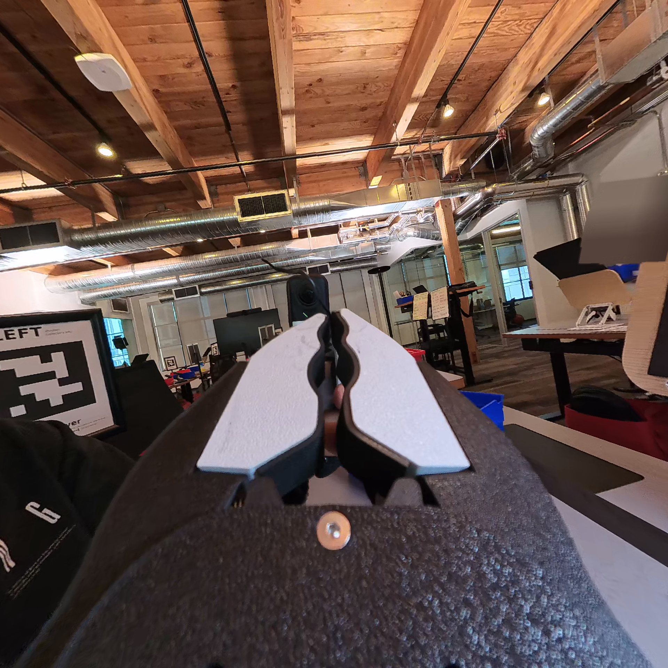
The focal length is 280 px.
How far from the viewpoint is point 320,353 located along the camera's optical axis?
0.102m

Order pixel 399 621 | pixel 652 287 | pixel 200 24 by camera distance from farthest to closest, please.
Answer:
pixel 200 24 > pixel 652 287 > pixel 399 621

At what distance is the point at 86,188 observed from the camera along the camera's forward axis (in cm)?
330.4

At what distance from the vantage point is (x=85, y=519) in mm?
328

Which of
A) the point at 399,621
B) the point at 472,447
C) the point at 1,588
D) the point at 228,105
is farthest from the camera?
the point at 228,105

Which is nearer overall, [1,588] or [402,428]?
[402,428]

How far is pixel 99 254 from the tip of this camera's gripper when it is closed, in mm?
4762

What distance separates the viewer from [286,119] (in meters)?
2.685

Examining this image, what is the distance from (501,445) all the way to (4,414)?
846 mm

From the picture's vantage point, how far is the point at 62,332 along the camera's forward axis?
0.630m

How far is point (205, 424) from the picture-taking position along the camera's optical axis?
0.240 feet

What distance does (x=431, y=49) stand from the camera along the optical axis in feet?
7.469

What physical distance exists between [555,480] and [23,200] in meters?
5.646

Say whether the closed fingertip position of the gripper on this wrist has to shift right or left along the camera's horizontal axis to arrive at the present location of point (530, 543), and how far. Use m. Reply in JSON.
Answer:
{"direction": "right", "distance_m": 0.036}

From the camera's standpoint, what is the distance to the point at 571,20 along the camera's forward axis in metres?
2.352

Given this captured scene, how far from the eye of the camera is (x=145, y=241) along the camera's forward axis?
3627 millimetres

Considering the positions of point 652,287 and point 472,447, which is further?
point 652,287

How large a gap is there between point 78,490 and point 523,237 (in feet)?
19.043

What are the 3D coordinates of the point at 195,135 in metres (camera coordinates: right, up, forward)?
(-1.550, 2.217, 3.125)

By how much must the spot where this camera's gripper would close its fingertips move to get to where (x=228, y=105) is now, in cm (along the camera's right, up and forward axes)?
(-106.8, 230.6, 269.2)

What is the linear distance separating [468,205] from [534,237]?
130.0cm

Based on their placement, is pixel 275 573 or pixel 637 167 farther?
pixel 637 167

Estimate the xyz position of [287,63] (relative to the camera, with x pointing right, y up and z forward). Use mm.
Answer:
(-360, 2081, 2158)

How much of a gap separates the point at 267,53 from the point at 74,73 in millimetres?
1563

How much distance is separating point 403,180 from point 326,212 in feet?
4.925

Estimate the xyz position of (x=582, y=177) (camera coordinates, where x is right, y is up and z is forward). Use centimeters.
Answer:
(362.1, 227.0, 407.7)

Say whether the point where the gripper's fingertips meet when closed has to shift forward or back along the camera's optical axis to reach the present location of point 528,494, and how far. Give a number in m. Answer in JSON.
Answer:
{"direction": "back", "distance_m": 0.086}
